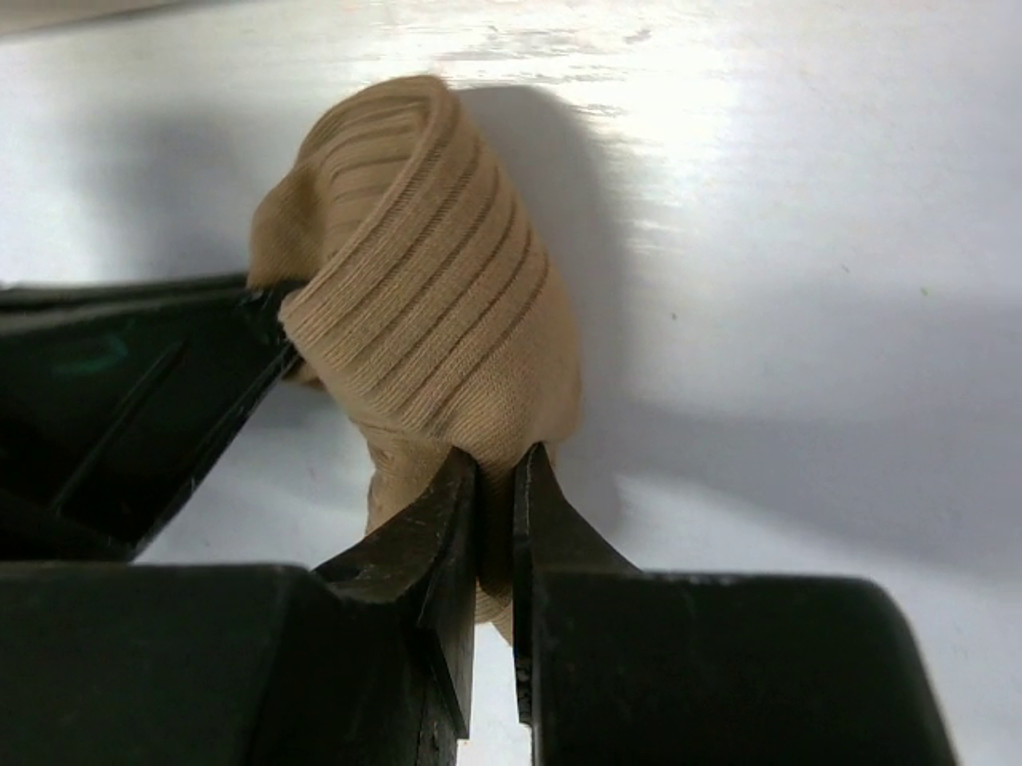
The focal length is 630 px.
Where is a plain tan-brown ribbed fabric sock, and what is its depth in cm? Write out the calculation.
Position in the image: (431, 319)
Edge pixels: (343, 405), (567, 299)
Size in pixels = √((567 − 343)² + (405 − 299)²) = 248 px
Physical size ≈ 5.1 cm
Depth = focal length × physical size / size in pixels = 630 × 5.1 / 248 = 13.0 cm
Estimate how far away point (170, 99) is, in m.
0.176
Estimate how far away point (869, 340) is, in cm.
12.5
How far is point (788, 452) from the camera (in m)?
0.140
